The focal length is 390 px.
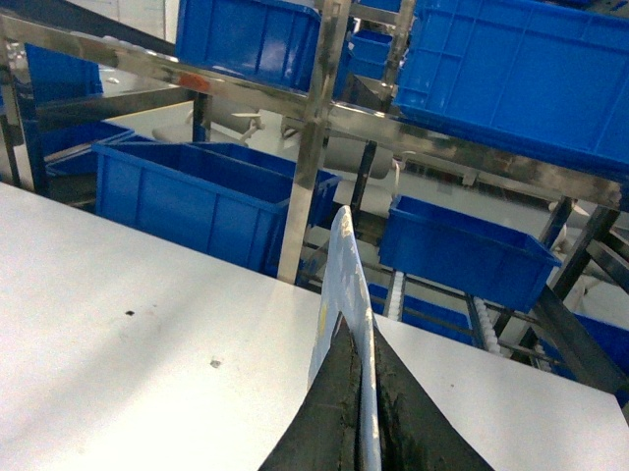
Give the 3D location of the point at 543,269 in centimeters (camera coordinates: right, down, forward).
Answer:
(57.8, 6.3, 102.3)

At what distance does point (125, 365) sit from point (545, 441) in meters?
0.609

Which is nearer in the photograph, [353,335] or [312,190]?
[353,335]

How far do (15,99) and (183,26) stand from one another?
1.248 feet

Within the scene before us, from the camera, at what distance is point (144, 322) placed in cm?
60.9

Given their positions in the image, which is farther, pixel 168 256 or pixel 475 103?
pixel 168 256

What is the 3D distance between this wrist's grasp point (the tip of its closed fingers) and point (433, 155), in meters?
0.525

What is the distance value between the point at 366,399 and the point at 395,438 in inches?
0.66

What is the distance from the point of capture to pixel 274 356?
603mm

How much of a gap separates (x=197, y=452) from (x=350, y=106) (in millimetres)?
515

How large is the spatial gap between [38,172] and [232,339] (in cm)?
63.8

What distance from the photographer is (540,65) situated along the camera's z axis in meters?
0.511

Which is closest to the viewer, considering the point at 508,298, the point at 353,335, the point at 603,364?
the point at 353,335

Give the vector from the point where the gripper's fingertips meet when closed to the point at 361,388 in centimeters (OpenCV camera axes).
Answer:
(-0.1, 0.7, -1.9)

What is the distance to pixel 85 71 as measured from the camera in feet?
3.348

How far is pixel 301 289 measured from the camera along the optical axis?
746mm

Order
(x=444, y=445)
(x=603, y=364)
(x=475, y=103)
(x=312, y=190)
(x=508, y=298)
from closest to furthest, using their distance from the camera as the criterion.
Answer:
(x=444, y=445) < (x=475, y=103) < (x=312, y=190) < (x=603, y=364) < (x=508, y=298)

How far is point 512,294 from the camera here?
3.483 feet

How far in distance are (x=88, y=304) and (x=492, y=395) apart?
2.154 ft

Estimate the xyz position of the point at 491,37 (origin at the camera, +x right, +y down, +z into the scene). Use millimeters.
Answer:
(223, -275, 514)

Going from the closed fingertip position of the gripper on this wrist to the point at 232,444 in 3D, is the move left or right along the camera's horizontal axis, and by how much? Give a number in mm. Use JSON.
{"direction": "left", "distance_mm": 119}

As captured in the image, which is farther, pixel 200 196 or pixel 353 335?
pixel 200 196

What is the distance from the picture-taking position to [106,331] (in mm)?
579

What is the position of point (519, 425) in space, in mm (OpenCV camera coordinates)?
(293, 270, 583)

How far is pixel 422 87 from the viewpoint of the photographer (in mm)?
553

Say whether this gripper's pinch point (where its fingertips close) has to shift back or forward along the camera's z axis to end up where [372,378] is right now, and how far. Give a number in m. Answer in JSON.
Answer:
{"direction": "back", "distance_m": 0.024}

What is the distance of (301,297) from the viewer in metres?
0.729
